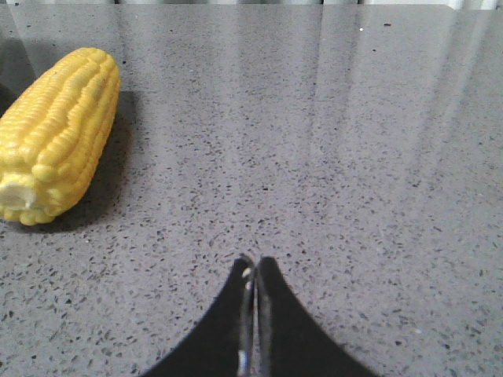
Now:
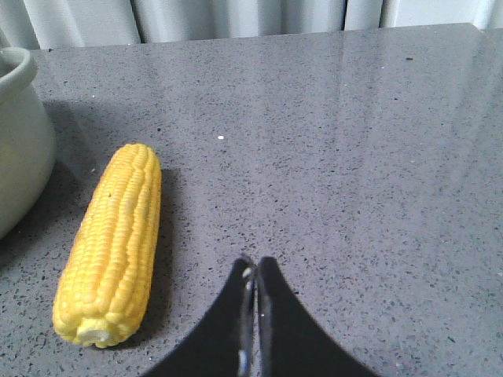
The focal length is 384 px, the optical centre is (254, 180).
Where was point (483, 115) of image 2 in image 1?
[462, 64]
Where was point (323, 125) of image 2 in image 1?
[300, 66]
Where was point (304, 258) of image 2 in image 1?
[276, 162]
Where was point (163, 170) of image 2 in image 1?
[123, 90]
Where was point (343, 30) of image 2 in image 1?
[322, 4]
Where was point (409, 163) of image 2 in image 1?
[388, 95]
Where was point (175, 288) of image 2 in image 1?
[126, 183]
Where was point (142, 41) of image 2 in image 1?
[116, 2]
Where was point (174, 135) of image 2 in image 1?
[141, 67]
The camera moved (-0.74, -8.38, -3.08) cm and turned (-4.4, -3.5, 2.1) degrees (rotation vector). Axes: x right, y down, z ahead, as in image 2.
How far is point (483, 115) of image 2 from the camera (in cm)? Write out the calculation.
In image 1: (462, 64)
Lens distortion: small
With the camera's turn undone = (462, 64) rotated by (4.4, 3.5, -2.1) degrees = (495, 17)
Shift in y = 17 - 115 = -98 px
Pixels from centre = 17 - 180 = -163 px
Depth = (focal length × move down - pixels from centre × move ahead) / shift = (384 × (-8.38) - (-163) × (-3.08)) / (-98) = (-3217.92 - 502.04) / (-98) = -3719.96 / (-98) = 38.0 cm
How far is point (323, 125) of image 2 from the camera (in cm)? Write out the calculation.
In image 1: (300, 66)
Lens distortion: small
With the camera's turn undone = (300, 66) rotated by (4.4, 3.5, -2.1) degrees = (321, 30)
Shift in y = 30 - 125 = -95 px
Pixels from centre = 30 - 180 = -150 px
Depth = (focal length × move down - pixels from centre × move ahead) / shift = (384 × (-8.38) - (-150) × (-3.08)) / (-95) = (-3217.92 - 462) / (-95) = -3679.92 / (-95) = 38.7 cm
